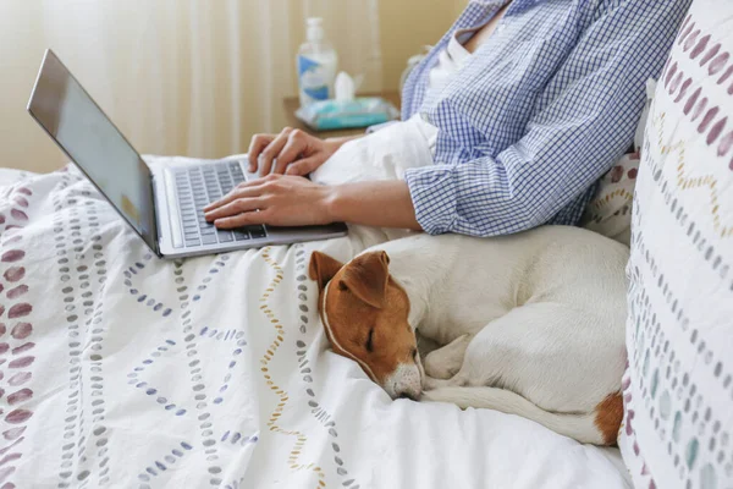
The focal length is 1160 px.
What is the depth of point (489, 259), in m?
1.314
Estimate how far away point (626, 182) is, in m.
1.316
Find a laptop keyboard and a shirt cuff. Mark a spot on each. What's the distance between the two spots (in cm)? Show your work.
Laptop keyboard: at (204, 194), depth ≈ 145.0 cm
Shirt cuff: at (433, 197), depth ≈ 132.4 cm
Difference across the image ≈ 27.8 cm
Depth difference = 145.0 - 132.4 = 12.6 cm
Straight-line distance = sqrt(difference across the image^2 + depth difference^2) = sqrt(27.8^2 + 12.6^2) = 30.5 cm
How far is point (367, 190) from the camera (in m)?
1.351
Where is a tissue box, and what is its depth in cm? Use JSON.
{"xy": [347, 114], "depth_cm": 193.5}
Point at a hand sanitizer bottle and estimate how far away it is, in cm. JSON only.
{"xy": [317, 65], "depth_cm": 200.3}
